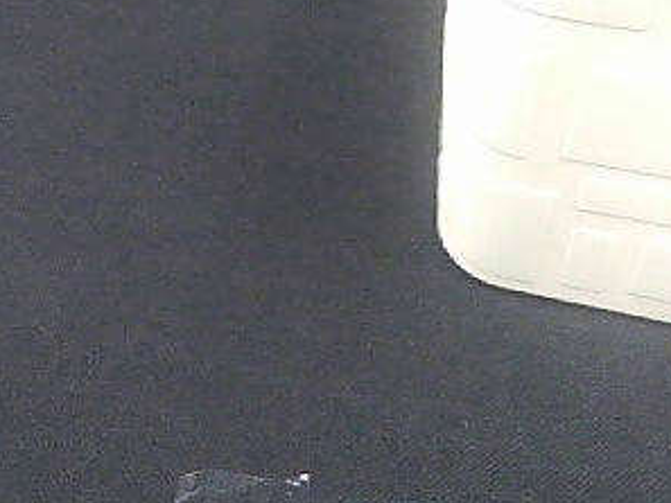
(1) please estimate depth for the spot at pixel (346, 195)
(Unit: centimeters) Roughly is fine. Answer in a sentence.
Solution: The distance from the camera to the spot at pixel (346, 195) is 46 centimeters.
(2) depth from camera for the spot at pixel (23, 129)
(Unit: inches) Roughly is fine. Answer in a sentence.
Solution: Relative to the camera, the spot at pixel (23, 129) sits at a depth of 19 inches.
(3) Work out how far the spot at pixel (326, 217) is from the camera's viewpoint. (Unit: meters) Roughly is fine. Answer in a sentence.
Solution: Along the camera's viewing axis, the spot at pixel (326, 217) is 0.45 meters out.
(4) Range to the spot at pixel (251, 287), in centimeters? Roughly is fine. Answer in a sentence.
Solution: From where the picture was taken, the spot at pixel (251, 287) is about 43 centimeters away.
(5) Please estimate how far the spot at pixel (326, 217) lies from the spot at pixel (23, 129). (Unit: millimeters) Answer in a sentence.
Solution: The segment joining the spot at pixel (326, 217) and the spot at pixel (23, 129) has a length of 139 millimeters.
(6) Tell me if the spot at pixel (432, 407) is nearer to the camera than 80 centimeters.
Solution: yes
